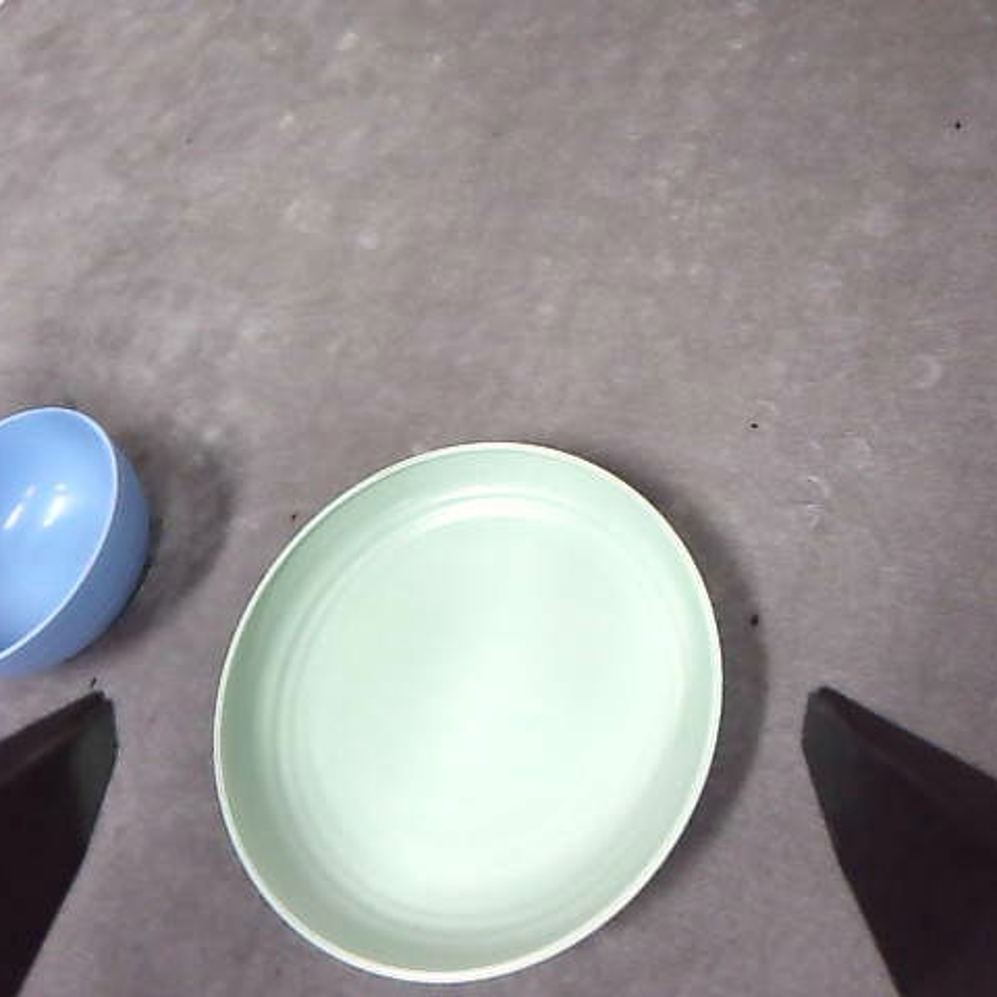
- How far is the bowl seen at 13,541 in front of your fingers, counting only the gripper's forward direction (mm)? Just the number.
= 342
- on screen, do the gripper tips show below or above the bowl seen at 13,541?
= below
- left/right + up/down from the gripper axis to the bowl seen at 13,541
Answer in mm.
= left: 231 / down: 126
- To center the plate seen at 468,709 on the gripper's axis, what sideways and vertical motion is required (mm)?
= right: 3 / down: 134
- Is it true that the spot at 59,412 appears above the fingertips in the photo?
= yes
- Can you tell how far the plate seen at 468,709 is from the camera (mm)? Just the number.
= 359
